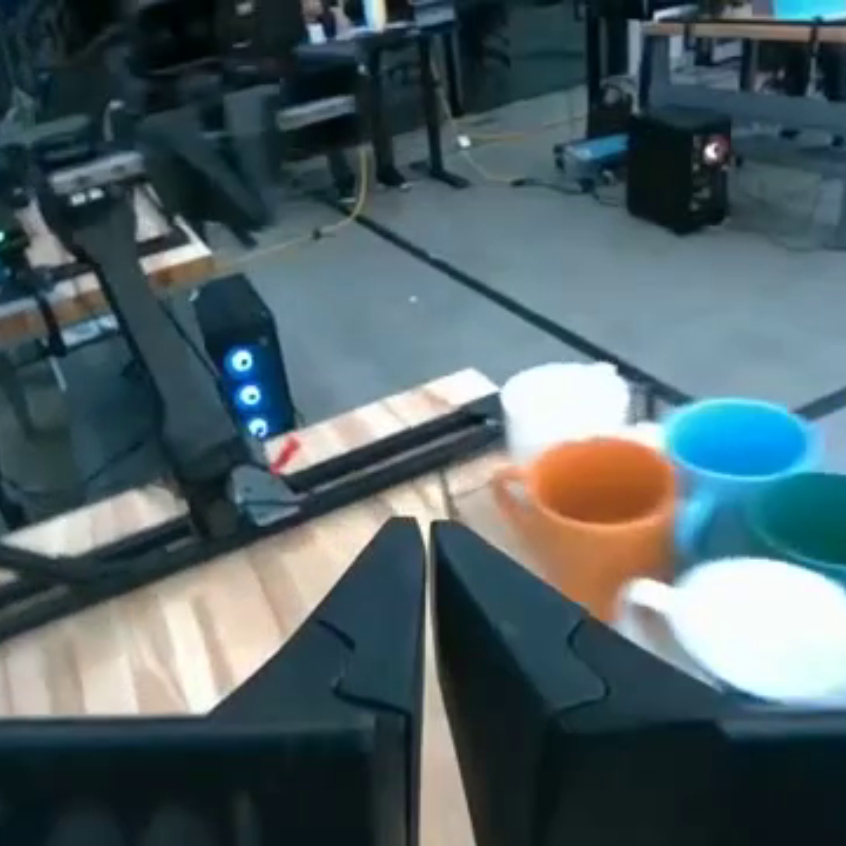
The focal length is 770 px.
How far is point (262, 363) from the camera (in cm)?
230.3
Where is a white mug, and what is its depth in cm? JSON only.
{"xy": [774, 630], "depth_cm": 32.9}
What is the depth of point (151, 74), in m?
0.407
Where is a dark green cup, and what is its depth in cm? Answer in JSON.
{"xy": [821, 520], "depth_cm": 41.1}
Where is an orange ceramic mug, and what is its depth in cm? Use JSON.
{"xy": [591, 473], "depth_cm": 48.7}
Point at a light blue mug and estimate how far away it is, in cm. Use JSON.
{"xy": [741, 442], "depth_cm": 49.4}
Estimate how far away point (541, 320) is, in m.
3.085
